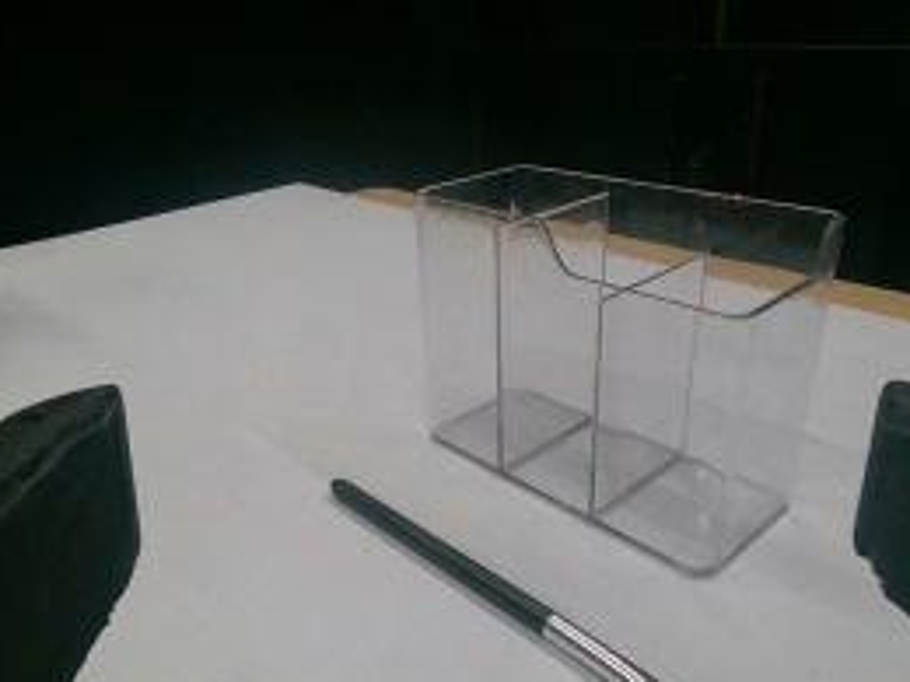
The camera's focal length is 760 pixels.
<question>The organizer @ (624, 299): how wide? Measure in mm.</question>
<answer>Around 132 mm</answer>
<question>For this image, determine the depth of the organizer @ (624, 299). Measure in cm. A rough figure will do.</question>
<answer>Around 21 cm</answer>
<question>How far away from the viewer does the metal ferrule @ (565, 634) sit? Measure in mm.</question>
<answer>Around 208 mm</answer>
